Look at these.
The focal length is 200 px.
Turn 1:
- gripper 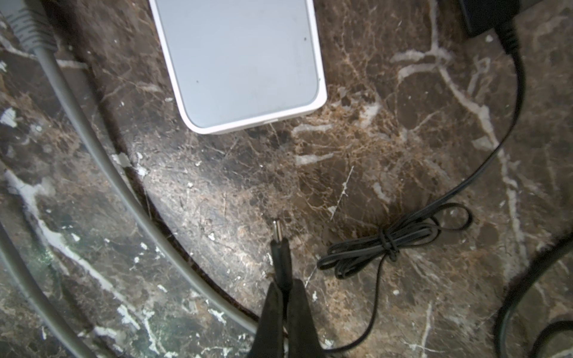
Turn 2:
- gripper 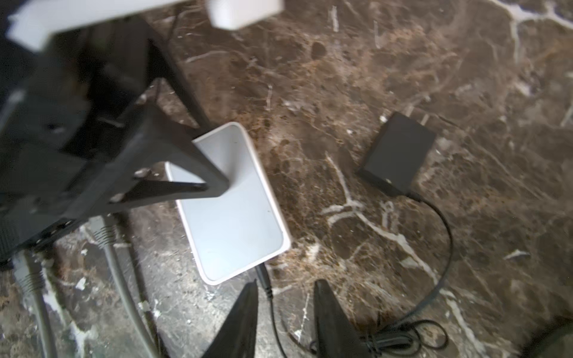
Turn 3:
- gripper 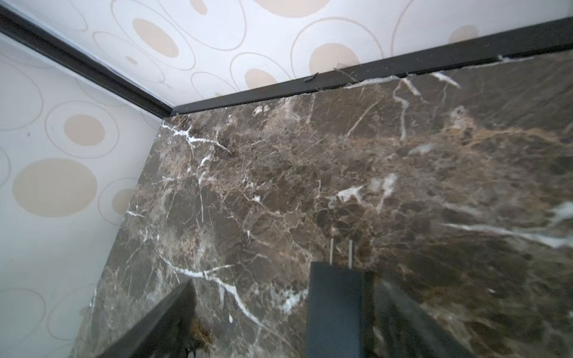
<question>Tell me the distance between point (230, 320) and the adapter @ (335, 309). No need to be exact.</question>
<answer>Somewhere around 118 millimetres.</answer>
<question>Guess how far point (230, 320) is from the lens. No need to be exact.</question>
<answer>Its depth is about 184 millimetres.</answer>
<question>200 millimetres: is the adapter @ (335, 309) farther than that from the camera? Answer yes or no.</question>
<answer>No.</answer>
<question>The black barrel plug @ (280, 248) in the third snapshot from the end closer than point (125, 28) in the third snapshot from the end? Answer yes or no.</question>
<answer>Yes.</answer>
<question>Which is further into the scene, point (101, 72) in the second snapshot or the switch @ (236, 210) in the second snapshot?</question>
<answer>The switch @ (236, 210) in the second snapshot, it's more distant.</answer>
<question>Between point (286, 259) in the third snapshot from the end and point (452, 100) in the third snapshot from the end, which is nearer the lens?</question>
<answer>Point (286, 259) in the third snapshot from the end is closer to the camera.</answer>
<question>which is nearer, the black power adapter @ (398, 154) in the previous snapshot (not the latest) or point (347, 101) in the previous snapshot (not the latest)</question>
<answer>The black power adapter @ (398, 154) in the previous snapshot (not the latest), I think.</answer>
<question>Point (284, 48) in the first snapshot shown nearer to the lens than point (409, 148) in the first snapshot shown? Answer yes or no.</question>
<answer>Yes.</answer>
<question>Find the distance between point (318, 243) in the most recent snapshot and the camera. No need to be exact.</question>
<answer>157 millimetres, roughly.</answer>
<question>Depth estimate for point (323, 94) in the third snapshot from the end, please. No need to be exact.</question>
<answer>I'd say 95 millimetres.</answer>
